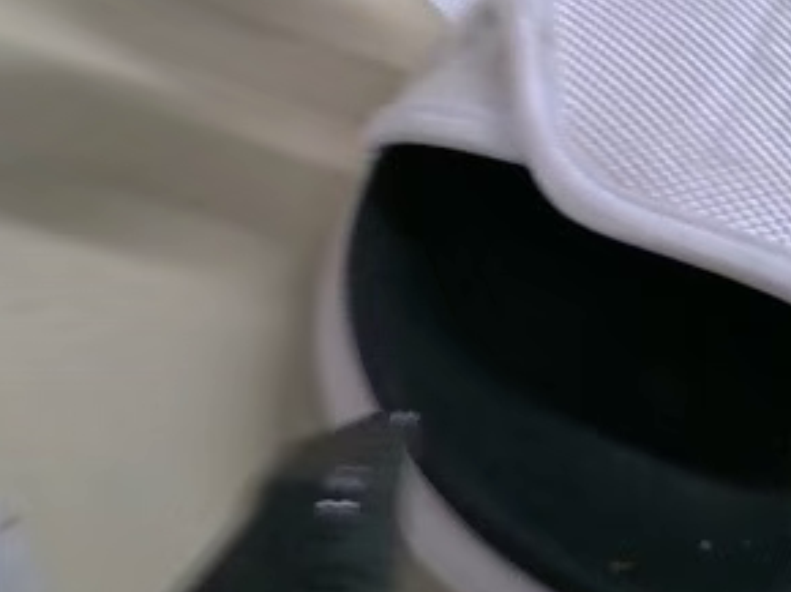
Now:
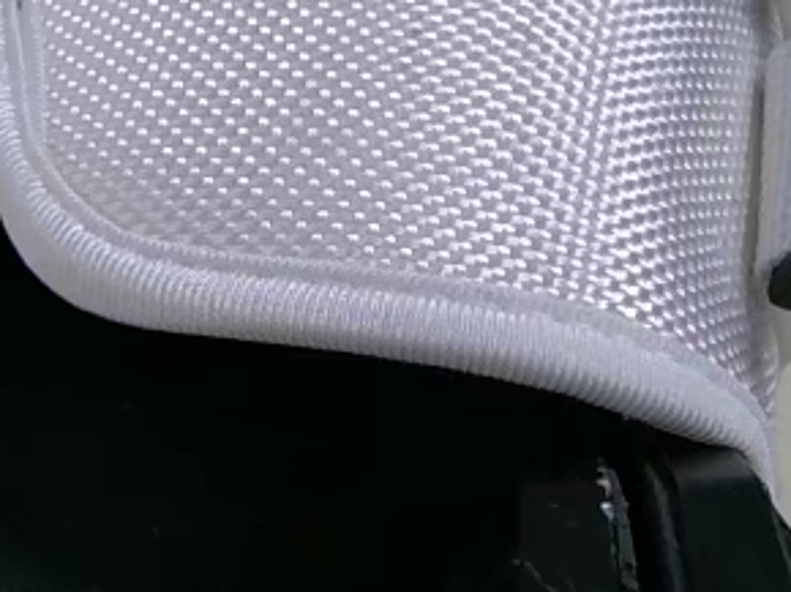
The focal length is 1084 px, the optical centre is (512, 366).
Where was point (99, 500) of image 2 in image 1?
[514, 370]
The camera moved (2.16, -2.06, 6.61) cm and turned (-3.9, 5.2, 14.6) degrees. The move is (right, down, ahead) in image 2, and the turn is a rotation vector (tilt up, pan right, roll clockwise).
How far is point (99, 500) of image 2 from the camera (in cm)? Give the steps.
In image 1: (514, 370)
Lens distortion: small
Without the rotation = (514, 370) rotated by (3.9, -5.2, -14.6) degrees = (408, 309)
Parallax in x = 408 - 99 = 309 px
Pixels from centre = 408 - 512 = -104 px
Depth = (focal length * move right - pixels from centre * move ahead) / parallax = (1084 * 2.16 - (-104) * 6.61) / 309 = (2341.44 - (-687.44)) / 309 = 3028.88 / 309 = 9.8 cm
